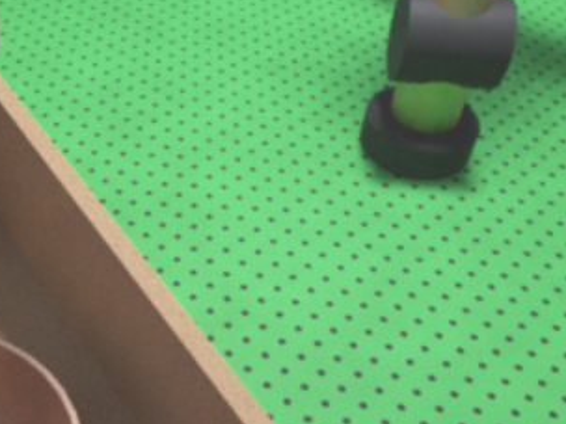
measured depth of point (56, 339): 47.6 centimeters
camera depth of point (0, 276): 50.7 centimeters
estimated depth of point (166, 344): 36.1 centimeters
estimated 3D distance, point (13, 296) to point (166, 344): 18.0 centimeters
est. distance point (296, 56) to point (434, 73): 19.5 centimeters
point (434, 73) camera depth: 58.9 centimeters
